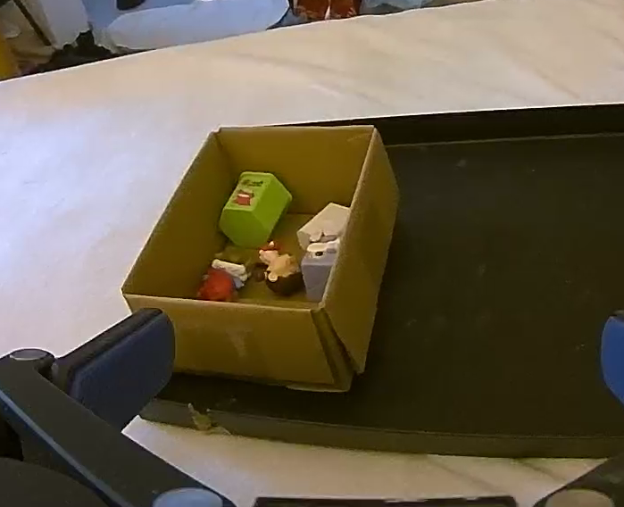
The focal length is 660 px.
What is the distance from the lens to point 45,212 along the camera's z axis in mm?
731

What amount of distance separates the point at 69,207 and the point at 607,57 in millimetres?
625

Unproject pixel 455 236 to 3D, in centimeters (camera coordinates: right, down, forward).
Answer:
(12.0, -1.3, 55.3)

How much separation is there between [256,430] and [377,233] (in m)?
0.171

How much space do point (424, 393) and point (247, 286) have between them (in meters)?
0.177

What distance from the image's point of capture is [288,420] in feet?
1.442

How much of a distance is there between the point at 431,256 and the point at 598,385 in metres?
0.181

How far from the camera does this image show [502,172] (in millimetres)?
590

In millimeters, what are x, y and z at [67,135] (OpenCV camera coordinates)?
(-328, -147, 838)

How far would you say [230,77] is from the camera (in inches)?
32.64

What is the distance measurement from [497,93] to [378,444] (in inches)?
16.15

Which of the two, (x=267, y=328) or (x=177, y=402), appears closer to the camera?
(x=267, y=328)

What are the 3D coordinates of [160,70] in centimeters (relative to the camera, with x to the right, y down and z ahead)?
(-21.7, -25.1, 89.6)

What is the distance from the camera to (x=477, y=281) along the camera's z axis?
1.690 ft

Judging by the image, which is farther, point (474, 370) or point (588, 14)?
point (588, 14)

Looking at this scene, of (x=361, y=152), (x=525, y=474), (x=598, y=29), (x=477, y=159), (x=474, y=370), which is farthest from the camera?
(x=598, y=29)

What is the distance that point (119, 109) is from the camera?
85.1 centimetres

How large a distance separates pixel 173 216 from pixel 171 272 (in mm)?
44

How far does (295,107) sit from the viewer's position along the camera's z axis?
74.8 cm

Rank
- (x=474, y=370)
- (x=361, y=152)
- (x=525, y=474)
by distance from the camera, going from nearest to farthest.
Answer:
(x=525, y=474), (x=474, y=370), (x=361, y=152)

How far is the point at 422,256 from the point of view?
55.0cm

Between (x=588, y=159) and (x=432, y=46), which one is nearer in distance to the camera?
(x=588, y=159)

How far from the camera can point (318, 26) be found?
86.7cm
